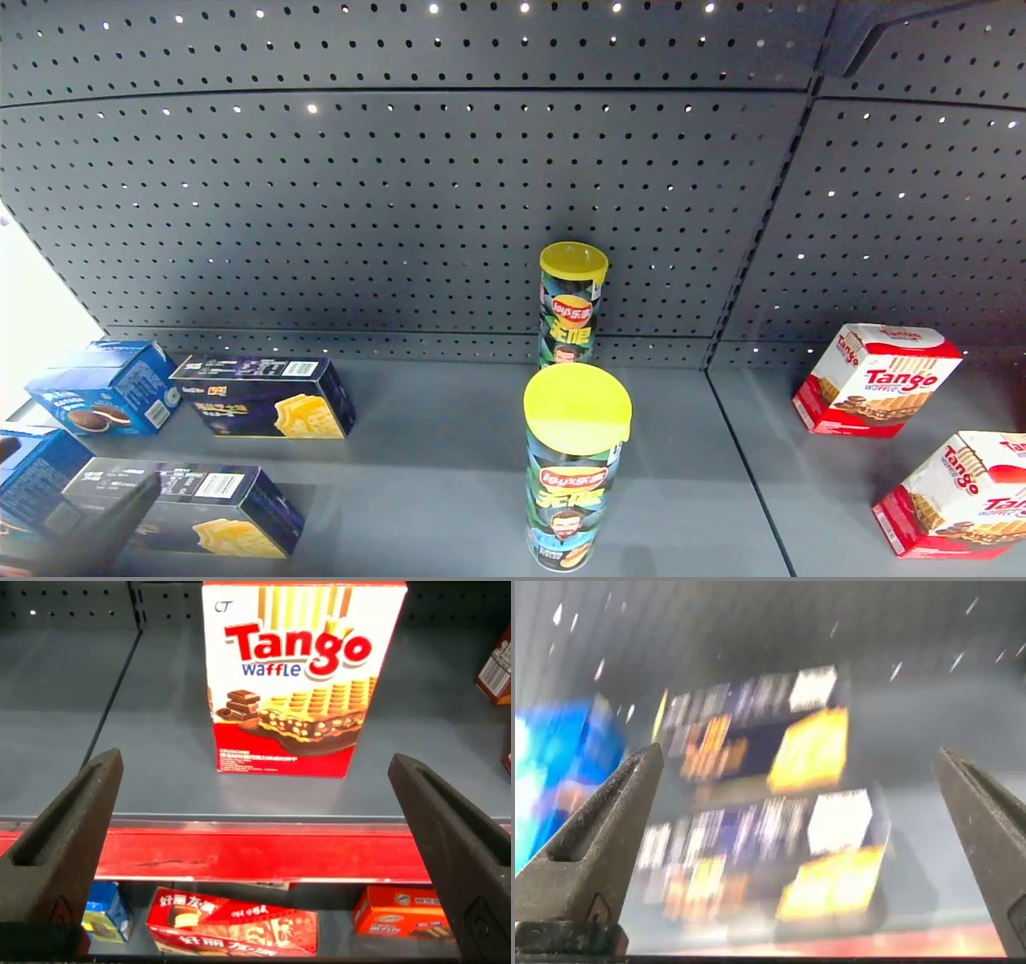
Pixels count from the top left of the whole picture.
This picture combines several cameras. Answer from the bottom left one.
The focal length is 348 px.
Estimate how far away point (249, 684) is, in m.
0.203
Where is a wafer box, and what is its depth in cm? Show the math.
Position in the image: (303, 677)
Edge pixels: (208, 679), (378, 679)
Span in the image = 378 - 208 = 170 px
Physical span ≈ 9.7 cm
Distance = focal length · physical span / span in the image = 348 · 9.7 / 170 = 19.9 cm
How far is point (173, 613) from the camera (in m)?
0.424
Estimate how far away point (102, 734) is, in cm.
29.6
